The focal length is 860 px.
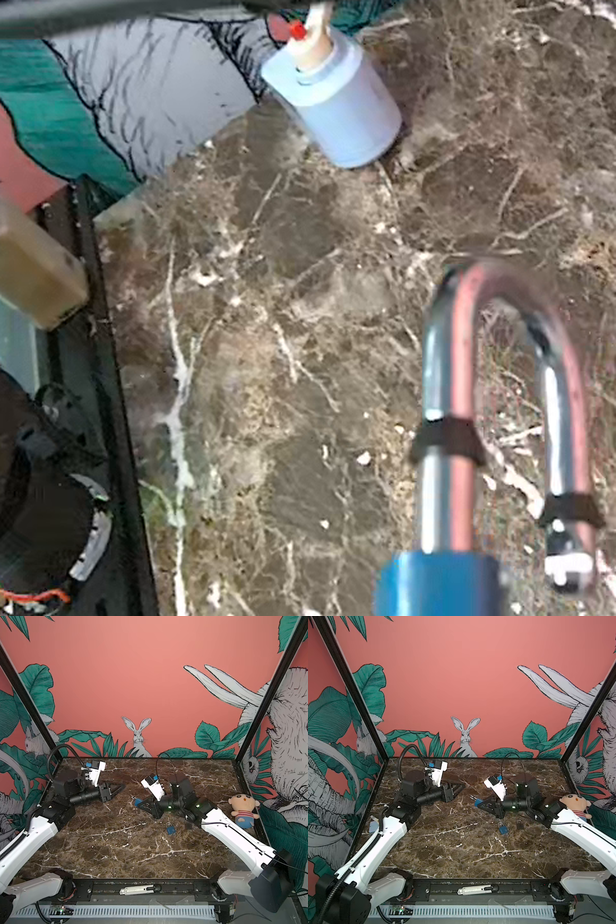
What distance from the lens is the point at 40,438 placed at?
1.606 feet

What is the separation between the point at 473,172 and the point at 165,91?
0.30 metres

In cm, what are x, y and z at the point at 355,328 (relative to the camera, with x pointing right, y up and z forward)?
(3.1, -1.1, 50.1)

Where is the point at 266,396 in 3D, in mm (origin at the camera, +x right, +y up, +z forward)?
(-20, -48, 510)

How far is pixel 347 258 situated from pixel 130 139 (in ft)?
0.92

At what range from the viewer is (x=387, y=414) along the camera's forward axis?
45.9 centimetres

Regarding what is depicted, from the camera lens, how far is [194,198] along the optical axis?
647 mm

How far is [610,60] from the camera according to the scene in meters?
0.51

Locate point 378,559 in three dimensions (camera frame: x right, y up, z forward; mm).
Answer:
(37, -113, 418)

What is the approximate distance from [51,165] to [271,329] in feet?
0.96

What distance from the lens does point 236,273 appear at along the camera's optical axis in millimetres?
579

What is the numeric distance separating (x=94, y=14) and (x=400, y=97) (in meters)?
0.49

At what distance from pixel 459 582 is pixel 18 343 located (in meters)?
0.62

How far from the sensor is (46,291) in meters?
0.63

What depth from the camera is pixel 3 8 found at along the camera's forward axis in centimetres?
11.6

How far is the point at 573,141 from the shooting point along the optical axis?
19.24 inches

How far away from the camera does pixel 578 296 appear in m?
0.43
